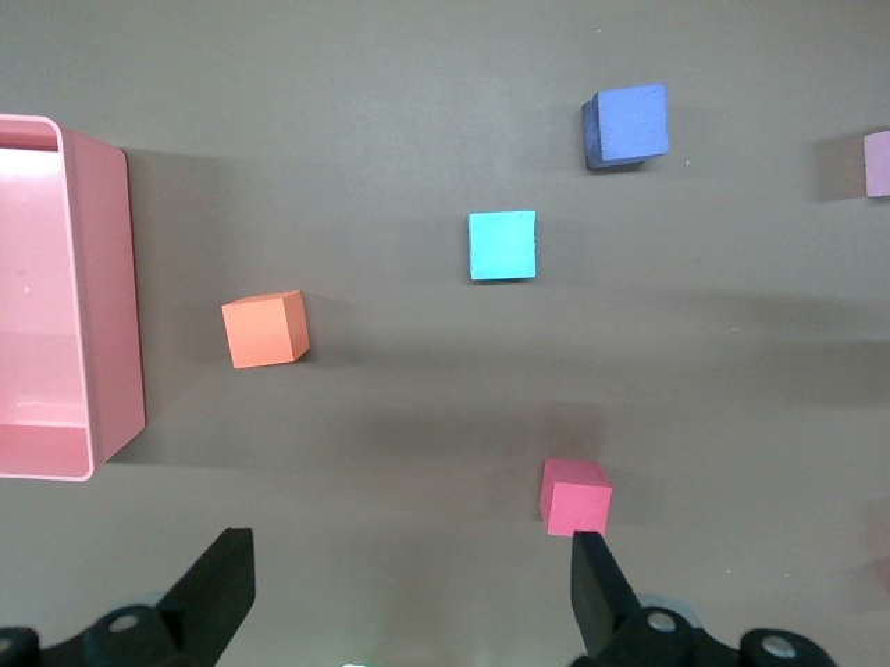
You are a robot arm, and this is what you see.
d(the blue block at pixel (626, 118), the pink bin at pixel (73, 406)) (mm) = 637
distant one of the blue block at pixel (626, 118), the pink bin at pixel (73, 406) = pink bin
